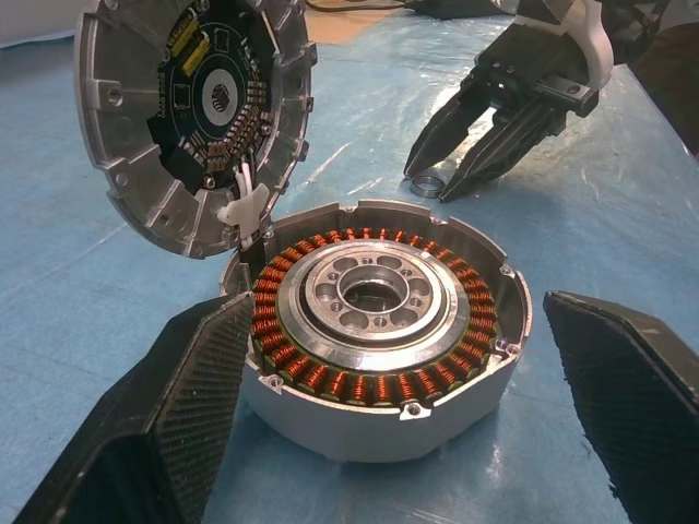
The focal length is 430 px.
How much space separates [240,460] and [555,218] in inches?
8.20

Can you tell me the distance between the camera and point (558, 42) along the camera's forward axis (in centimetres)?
22.3

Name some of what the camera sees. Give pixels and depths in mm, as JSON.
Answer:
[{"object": "motor housing", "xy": [382, 329], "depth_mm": 122}]

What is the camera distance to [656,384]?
0.064 meters

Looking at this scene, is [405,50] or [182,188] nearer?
[182,188]

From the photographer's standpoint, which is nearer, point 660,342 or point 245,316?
point 660,342

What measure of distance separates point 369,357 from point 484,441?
5.3 cm

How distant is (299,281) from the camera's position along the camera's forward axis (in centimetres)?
13.7

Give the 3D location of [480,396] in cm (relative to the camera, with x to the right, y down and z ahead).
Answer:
(3.4, 3.5, 11.2)

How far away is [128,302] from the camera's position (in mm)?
180

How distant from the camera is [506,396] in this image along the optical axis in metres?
0.150

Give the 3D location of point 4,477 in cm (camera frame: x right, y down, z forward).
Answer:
(-10.0, 6.2, 12.3)

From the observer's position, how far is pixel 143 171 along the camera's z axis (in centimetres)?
9.6

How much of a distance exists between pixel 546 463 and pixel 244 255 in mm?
114

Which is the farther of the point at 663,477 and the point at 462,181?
the point at 462,181

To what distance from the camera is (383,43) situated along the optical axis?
57.6 cm

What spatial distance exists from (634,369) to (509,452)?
3.02 inches

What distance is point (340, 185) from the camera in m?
0.271
